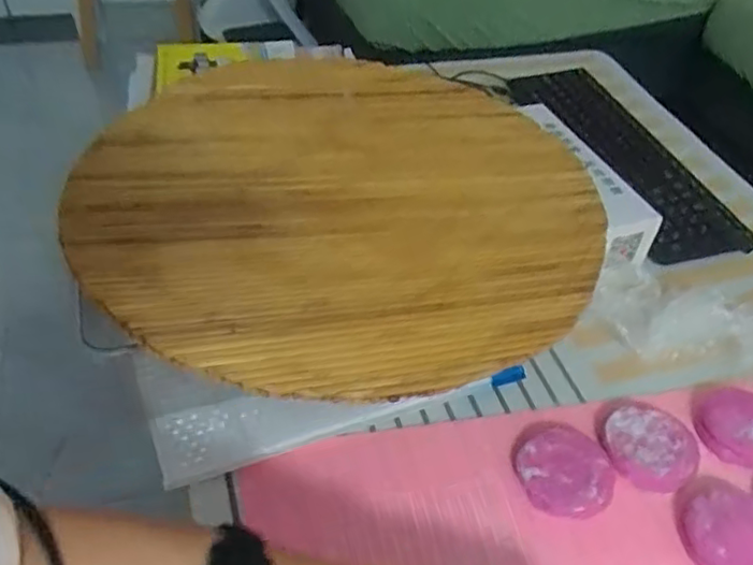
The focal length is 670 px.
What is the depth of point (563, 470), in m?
0.543
